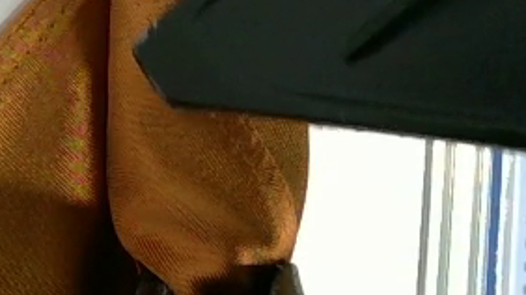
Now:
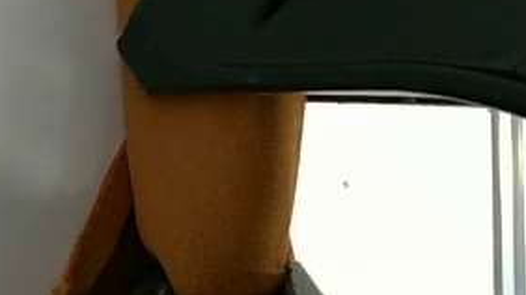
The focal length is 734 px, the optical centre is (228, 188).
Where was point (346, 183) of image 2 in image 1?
hidden
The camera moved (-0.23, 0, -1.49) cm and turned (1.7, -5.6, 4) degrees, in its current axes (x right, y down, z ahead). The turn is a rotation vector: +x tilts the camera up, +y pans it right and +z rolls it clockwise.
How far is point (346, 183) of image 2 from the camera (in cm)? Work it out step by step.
Same point in image 1: hidden, so can't triangulate
Depth ≈ 20.3 cm
